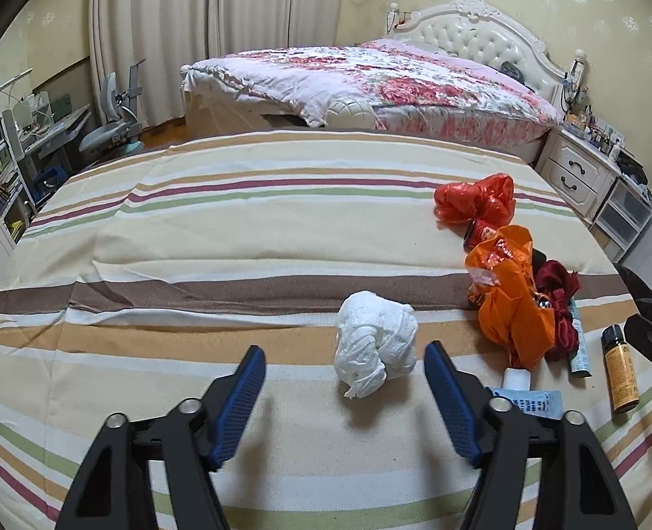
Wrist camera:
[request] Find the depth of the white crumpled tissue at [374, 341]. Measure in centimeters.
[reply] That's 11.3 cm.
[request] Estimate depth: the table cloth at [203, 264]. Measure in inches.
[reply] 7.3 in.
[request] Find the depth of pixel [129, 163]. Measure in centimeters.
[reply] I'd estimate 30.9 cm.
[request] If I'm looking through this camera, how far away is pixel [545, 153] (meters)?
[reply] Roughly 1.262 m.
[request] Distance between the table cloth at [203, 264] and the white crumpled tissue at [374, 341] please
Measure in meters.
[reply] 0.132 m
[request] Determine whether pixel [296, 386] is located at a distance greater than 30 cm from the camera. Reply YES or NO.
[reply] NO
